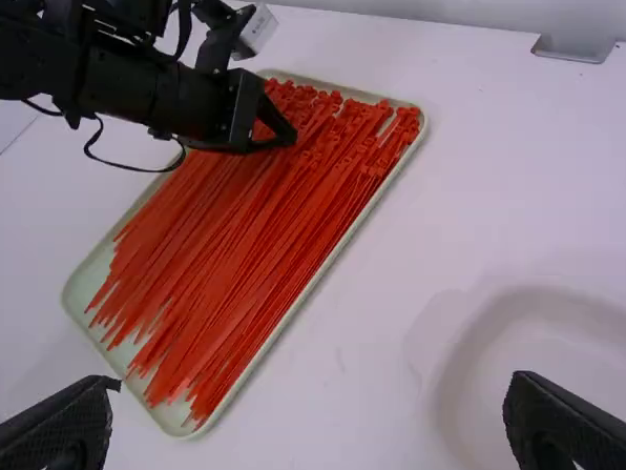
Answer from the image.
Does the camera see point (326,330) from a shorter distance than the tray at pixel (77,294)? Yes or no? Yes.
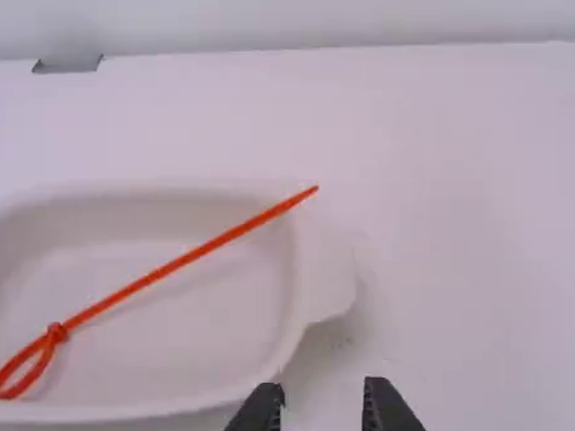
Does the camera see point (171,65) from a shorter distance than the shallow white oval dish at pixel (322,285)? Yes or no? No.
